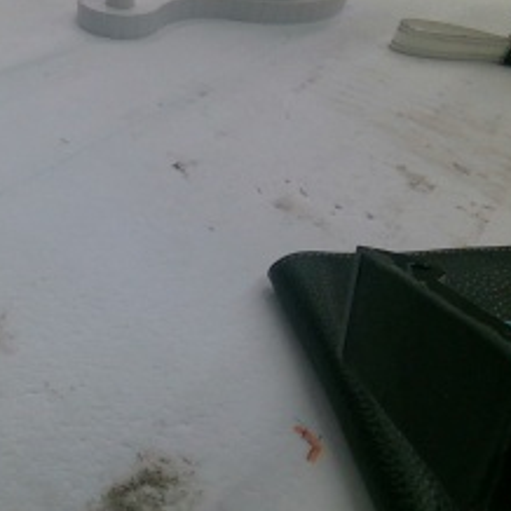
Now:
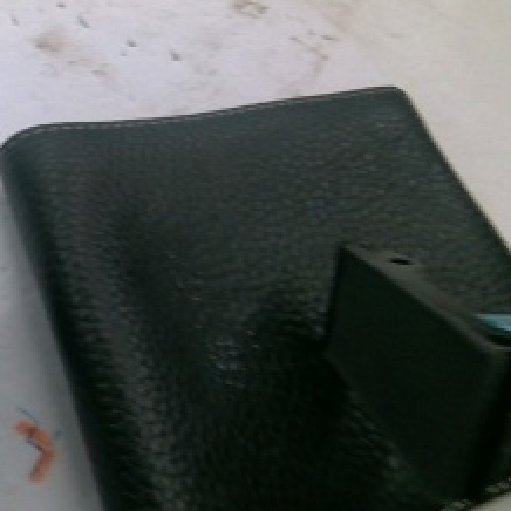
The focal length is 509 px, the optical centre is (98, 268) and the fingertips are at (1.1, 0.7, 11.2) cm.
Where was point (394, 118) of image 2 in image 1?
out of view
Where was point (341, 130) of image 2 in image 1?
[509, 270]
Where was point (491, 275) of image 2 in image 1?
out of view
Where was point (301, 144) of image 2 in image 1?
[478, 276]
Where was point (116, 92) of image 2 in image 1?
[331, 237]
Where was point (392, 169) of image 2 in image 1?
out of view
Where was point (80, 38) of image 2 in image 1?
[303, 202]
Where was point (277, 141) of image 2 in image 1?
[460, 273]
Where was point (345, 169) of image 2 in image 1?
out of view
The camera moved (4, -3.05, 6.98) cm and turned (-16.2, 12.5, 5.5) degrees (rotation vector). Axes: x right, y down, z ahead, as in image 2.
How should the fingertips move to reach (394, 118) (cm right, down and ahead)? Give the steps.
Same point in image 1: out of view, so can't triangulate
Estimated depth ≈ 14.1 cm
Right of the camera = (x - centre x) × depth / focal length = (394 - 98) × 14.1 / 509 = 8.2 cm
Down from the camera = (y - centre y) × depth / focal length = (118 - 268) × 14.1 / 509 = -4.2 cm
Offset = (right, down, depth) - fingertips = (8.2, -4.2, 14.1) - (1.1, 0.7, 11.2) = (7.1, -4.9, 2.9) cm
If I closed now, would that point be between the fingertips? no
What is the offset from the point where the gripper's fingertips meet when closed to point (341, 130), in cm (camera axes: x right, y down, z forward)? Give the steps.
Same point in image 1: (509, 270)
Lens distortion: small
With the camera's turn undone = (509, 270) rotated by (16.2, -12.5, -5.5) degrees = (357, 100)
Shift in y = 100 - 130 = -30 px
Pixels from centre = 100 - 268 = -168 px
Depth = (focal length × move down - pixels from centre × move ahead) / shift = (509 × (-3.05) - (-168) × 6.98) / (-30) = (-1552.45 - (-1172.64)) / (-30) = -379.81 / (-30) = 12.7 cm
Right of the camera = (x - centre x) × depth / focal length = (341 - 98) × 12.7 / 509 = 6.1 cm
Down from the camera = (y - centre y) × depth / focal length = (130 - 268) × 12.7 / 509 = -3.4 cm
Offset = (right, down, depth) - fingertips = (6.1, -3.4, 12.7) - (1.1, 0.7, 11.2) = (5.0, -4.1, 1.5) cm
If I closed now, would that point be between the fingertips? no
